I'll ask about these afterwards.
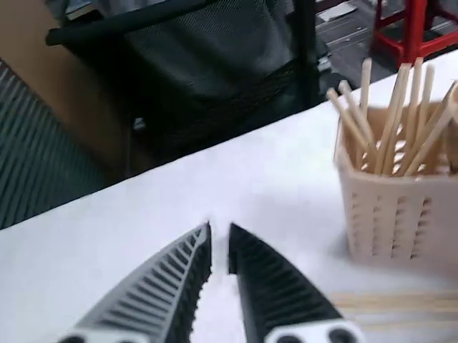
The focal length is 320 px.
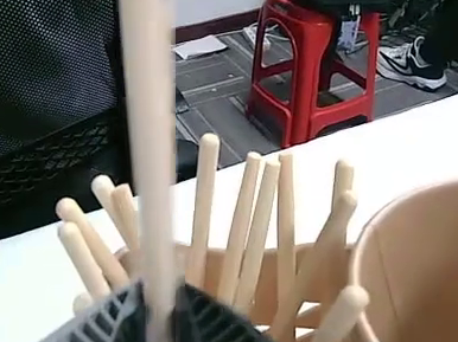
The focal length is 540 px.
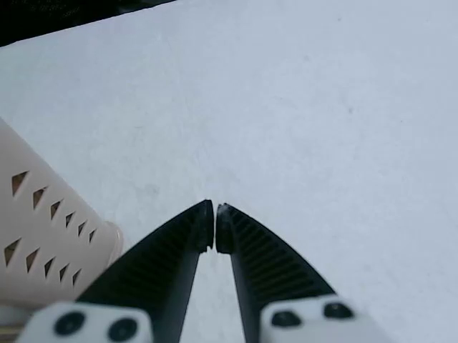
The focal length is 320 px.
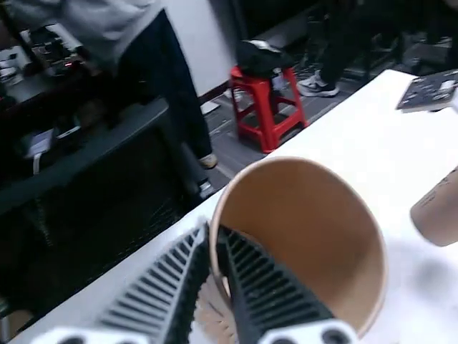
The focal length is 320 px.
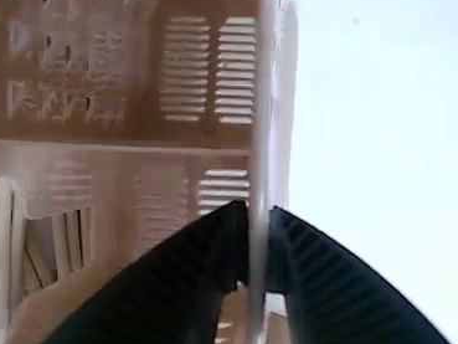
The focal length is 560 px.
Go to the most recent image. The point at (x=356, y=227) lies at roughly 34.5 cm from the camera.
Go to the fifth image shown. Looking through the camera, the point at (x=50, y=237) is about 24.9 cm away.
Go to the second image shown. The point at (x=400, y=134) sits 38.6 cm from the camera.
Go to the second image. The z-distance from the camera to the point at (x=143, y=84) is 9.8 cm.
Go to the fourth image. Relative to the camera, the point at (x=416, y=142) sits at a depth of 47.8 cm.
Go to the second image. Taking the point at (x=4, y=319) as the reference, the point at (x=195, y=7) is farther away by 167.6 cm.
